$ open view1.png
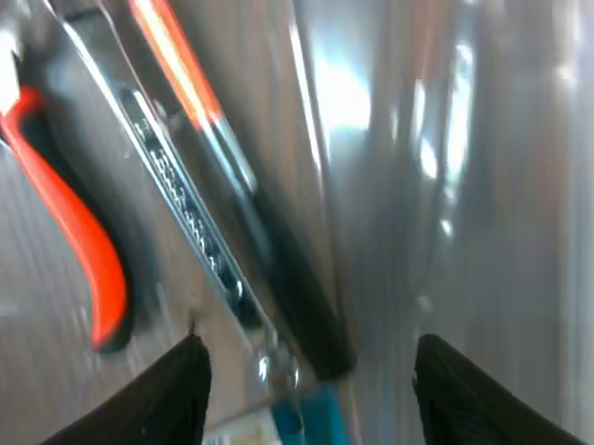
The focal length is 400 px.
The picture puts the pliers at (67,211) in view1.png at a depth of 12 cm.
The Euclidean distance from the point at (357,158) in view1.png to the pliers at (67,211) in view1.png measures 10 cm.
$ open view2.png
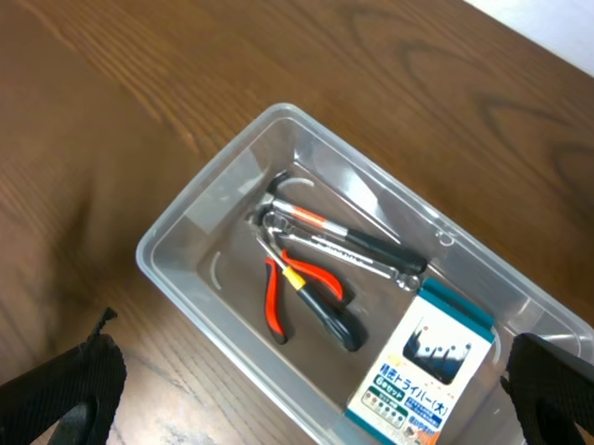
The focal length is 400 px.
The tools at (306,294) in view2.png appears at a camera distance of 39 cm.
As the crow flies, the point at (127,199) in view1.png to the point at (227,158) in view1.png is 3 cm.
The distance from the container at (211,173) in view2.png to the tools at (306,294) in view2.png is 15 cm.
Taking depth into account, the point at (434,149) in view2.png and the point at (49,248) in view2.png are 43 cm apart.
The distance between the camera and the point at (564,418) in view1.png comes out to 21 cm.
